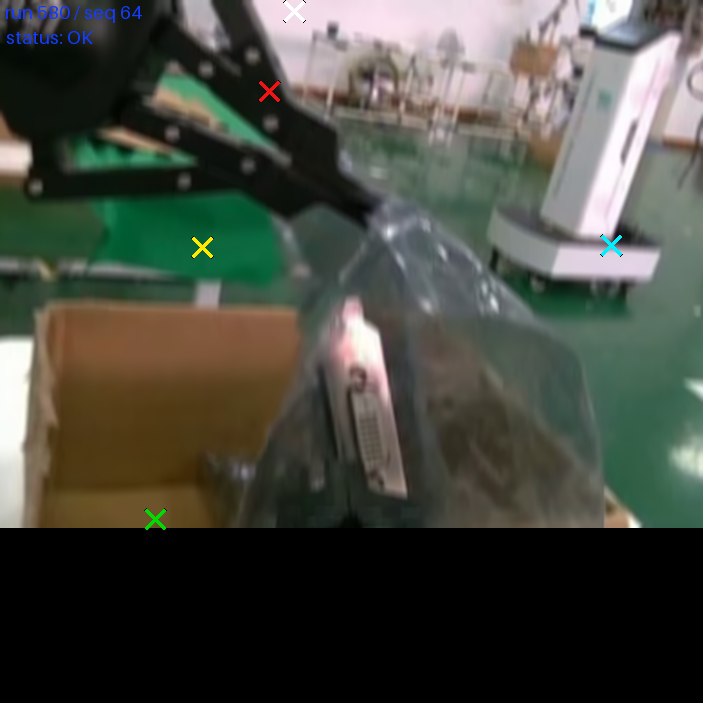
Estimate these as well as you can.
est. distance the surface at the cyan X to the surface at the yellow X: 7.3 ft.
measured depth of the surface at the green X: 1.8 ft.
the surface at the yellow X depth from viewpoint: 4.6 ft.
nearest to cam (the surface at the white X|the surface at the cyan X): The surface at the cyan X.
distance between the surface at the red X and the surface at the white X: 20.2 ft.
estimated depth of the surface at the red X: 0.7 ft.
